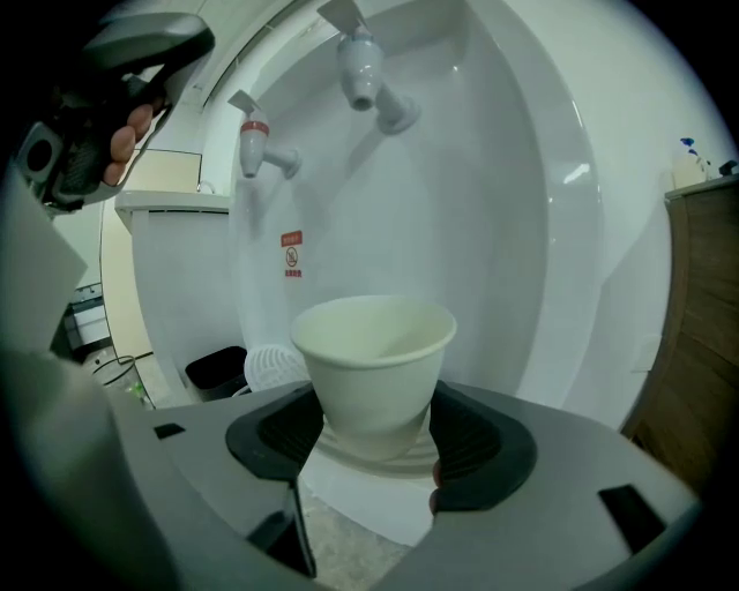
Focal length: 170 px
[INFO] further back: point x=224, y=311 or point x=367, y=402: Point x=224, y=311
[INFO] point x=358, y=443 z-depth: 7.1 centimeters
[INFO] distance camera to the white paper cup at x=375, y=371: 5.4 centimeters
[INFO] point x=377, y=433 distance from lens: 6.7 centimeters
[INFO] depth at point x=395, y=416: 6.4 centimeters
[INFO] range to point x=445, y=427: 6.8 centimeters
